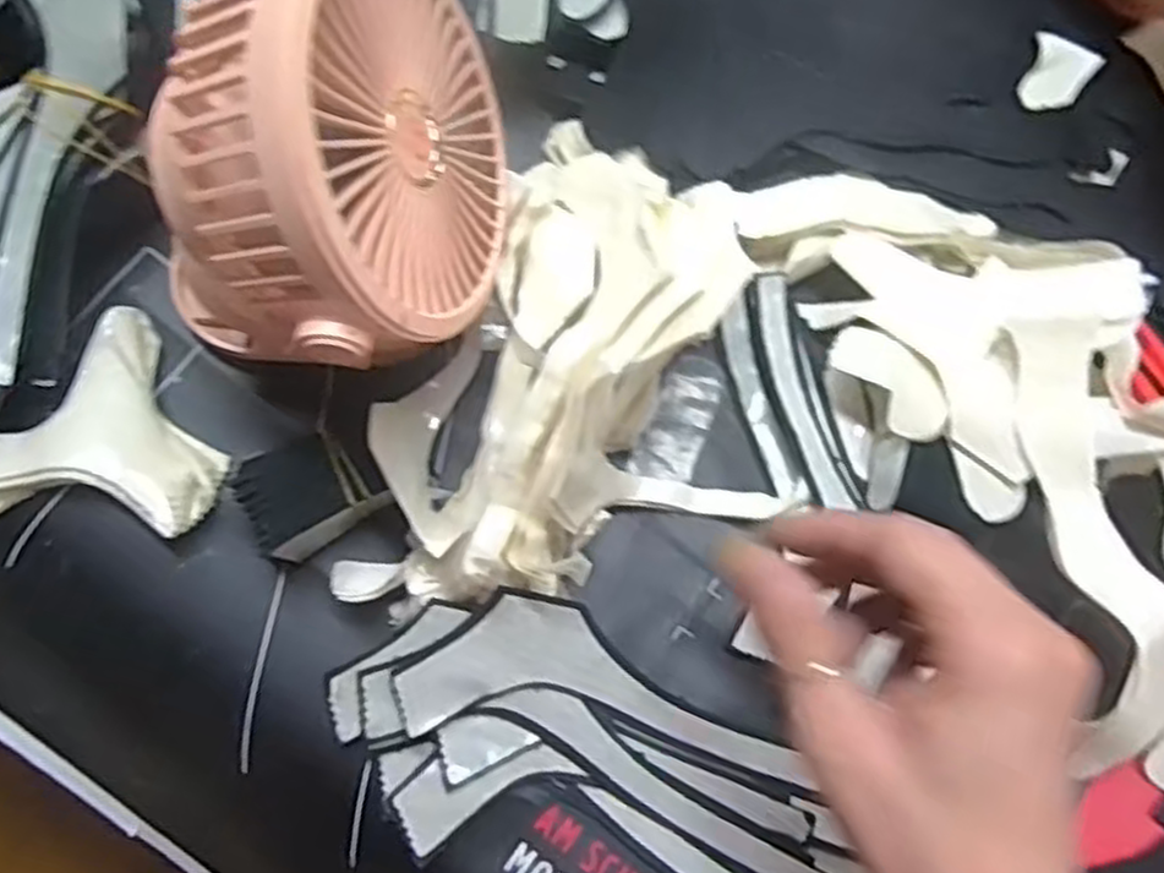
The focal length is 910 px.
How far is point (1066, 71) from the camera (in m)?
0.424
